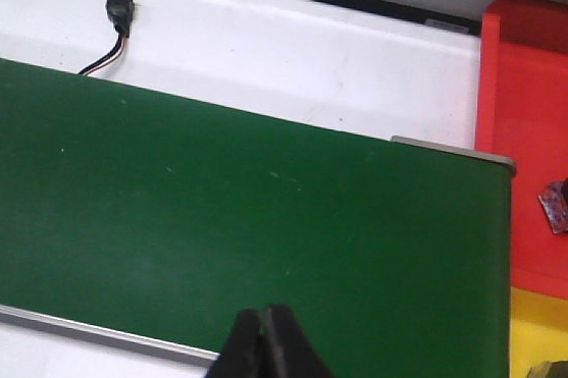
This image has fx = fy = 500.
Trimming one side off the image so that the part of the yellow tray seen at (552,328) is cut out, which side goes, the right or left?
[A] left [B] right
B

Which side of the frame, right or left, holds the red tray seen at (535,54)?
[A] right [B] left
A

Which way does the yellow tray seen at (552,328) travel if it's shoved inward, toward the photo's middle, left or right?
[A] right [B] left
B

